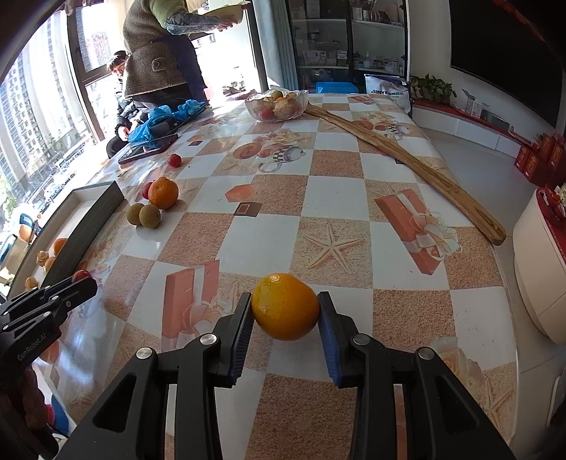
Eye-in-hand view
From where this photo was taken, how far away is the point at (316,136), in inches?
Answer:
11.8
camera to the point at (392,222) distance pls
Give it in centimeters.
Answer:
17.7
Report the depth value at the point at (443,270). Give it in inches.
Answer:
5.5
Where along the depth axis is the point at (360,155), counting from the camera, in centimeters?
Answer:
25.4
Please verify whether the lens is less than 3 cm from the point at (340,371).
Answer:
Nope
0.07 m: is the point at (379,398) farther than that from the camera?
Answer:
Nope
